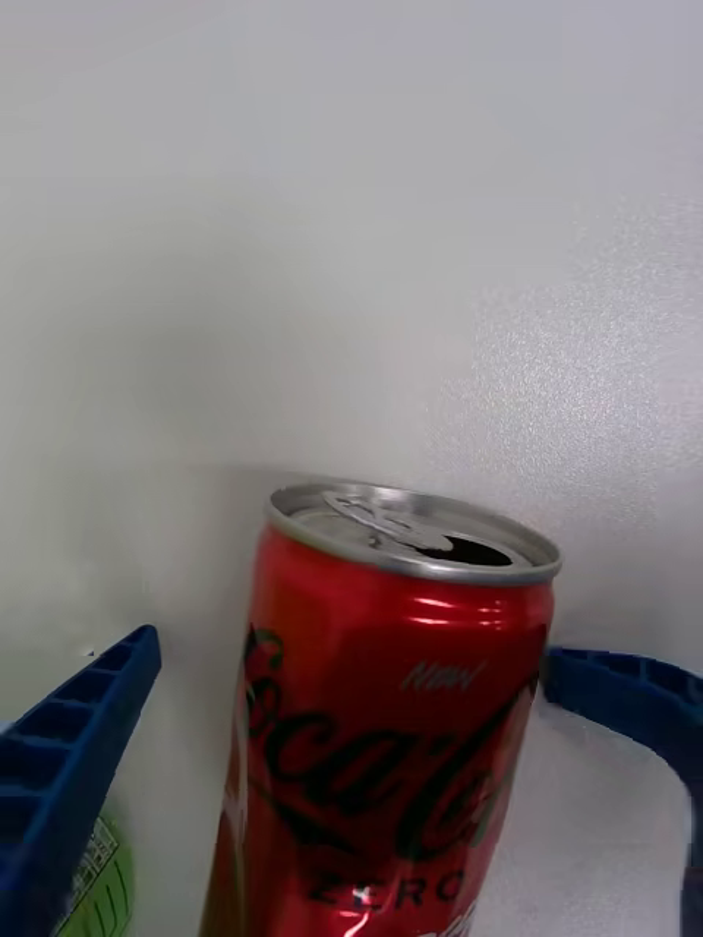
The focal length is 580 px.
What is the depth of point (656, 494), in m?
0.124
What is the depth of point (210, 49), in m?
0.124
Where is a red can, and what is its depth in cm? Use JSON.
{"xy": [388, 684], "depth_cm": 8.1}
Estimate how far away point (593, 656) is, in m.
0.124
